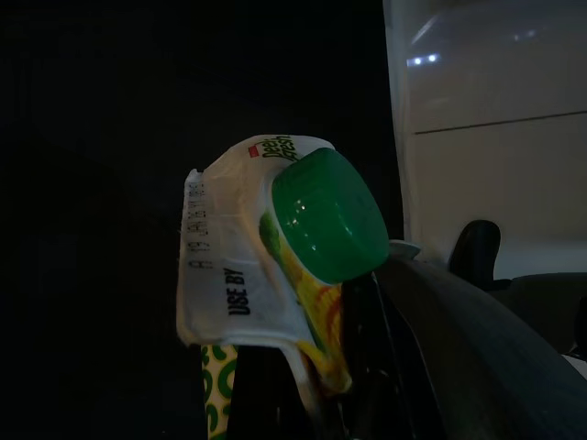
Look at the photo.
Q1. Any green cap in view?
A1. Yes.

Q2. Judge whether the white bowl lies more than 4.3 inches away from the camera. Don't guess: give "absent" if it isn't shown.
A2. absent

